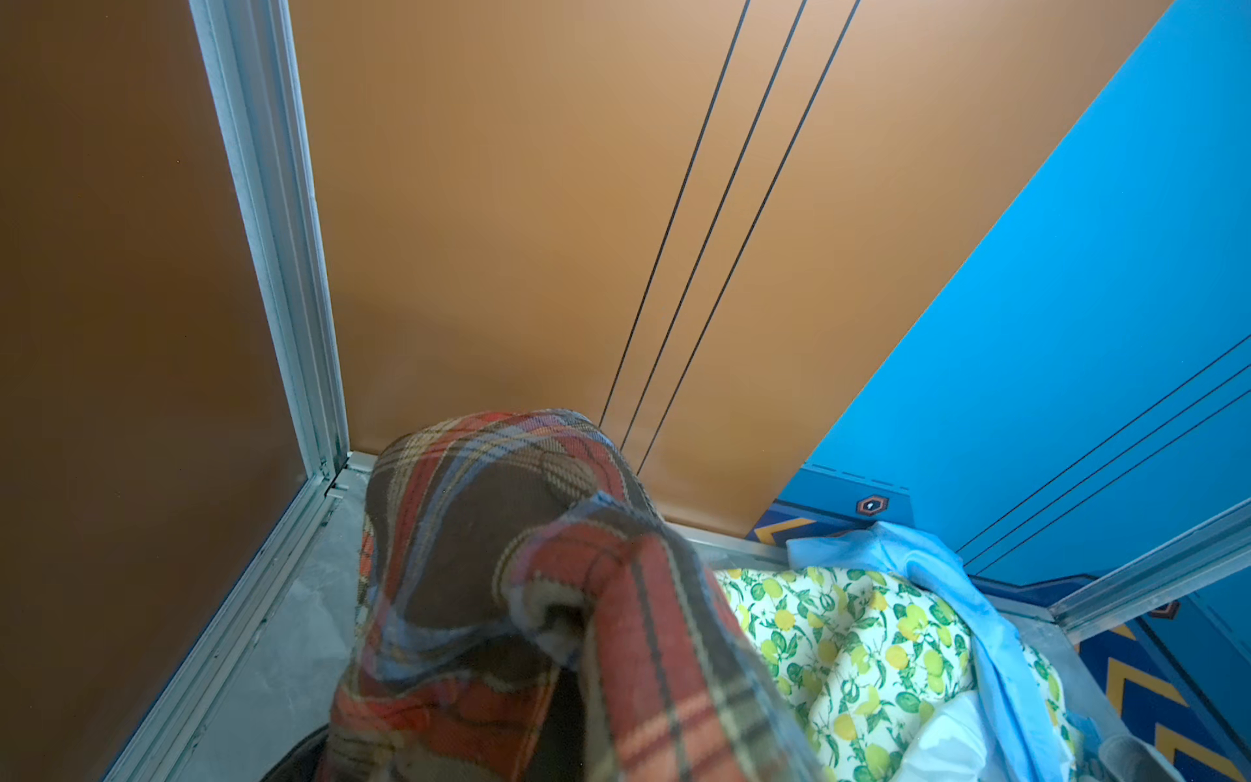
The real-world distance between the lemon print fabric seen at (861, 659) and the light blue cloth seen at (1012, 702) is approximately 16.4 centimetres.
